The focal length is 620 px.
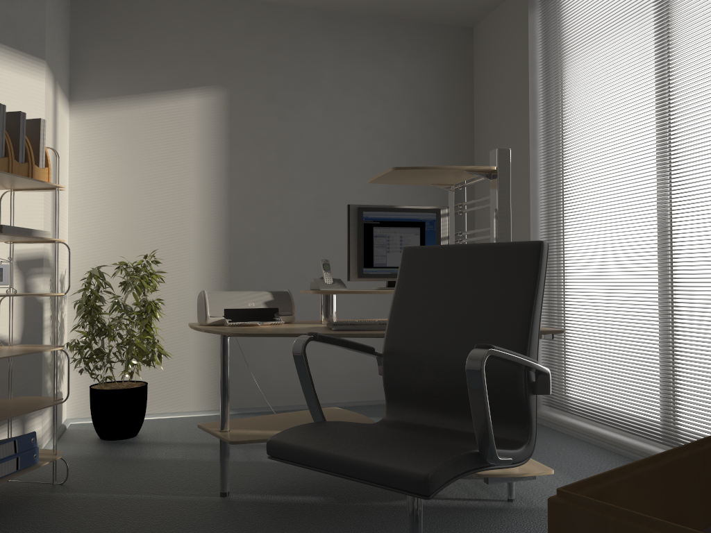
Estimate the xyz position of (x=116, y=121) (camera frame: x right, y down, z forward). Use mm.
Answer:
(-1633, -993, 4203)

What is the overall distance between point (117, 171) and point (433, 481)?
11.8 feet

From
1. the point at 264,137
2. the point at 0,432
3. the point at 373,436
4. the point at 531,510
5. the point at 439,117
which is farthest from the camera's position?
the point at 439,117

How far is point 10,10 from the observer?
3.10 metres

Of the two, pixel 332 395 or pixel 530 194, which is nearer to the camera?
pixel 530 194

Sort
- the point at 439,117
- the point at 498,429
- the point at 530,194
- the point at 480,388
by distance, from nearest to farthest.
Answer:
the point at 480,388 < the point at 498,429 < the point at 530,194 < the point at 439,117

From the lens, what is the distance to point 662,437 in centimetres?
315

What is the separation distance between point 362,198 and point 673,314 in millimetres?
2359

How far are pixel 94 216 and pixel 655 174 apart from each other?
11.3ft

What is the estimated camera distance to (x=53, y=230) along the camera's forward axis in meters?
3.59

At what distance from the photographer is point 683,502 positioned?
0.30 meters

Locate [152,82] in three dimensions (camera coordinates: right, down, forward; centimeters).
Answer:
(-141, -128, 428)

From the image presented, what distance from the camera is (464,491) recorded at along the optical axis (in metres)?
2.73

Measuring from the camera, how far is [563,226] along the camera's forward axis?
393 centimetres

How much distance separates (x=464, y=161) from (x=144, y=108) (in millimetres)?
2445

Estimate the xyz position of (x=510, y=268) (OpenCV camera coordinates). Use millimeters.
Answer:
(445, 5, 1767)

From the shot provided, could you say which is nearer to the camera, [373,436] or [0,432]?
[373,436]

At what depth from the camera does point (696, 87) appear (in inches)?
117

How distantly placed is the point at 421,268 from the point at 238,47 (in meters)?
3.14

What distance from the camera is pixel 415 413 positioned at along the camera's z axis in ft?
6.16

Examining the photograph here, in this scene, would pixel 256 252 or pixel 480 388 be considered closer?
pixel 480 388

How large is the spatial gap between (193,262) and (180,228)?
254 mm

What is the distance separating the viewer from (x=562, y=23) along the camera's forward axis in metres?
3.95
